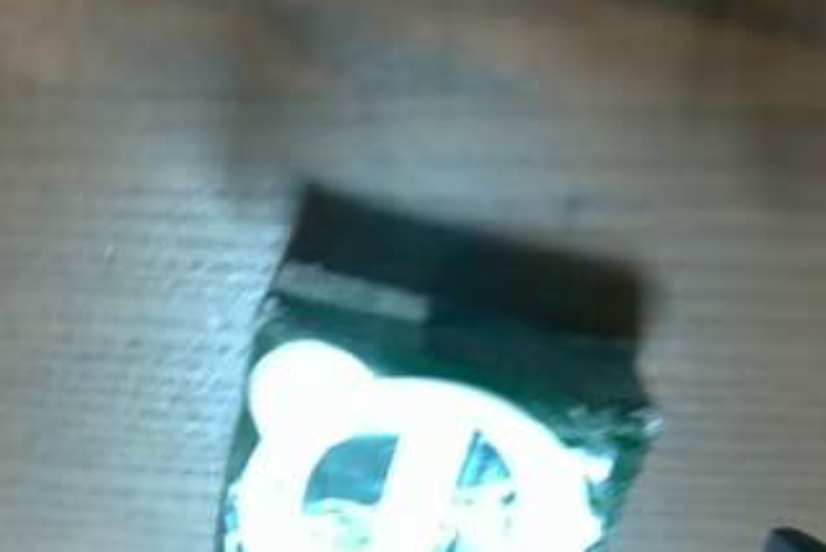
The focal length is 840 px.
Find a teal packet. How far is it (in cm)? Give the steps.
Pixel: (451, 423)
Edges: (248, 402), (624, 497)
Span in the image = sqrt((624 - 248)^2 + (497 - 402)^2) = 388 px
Physical span: about 5.9 cm
Depth = focal length * physical span / span in the image = 840 * 5.9 / 388 = 12.8 cm
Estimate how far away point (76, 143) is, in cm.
13.9
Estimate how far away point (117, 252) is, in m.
0.147
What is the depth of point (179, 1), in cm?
12.8
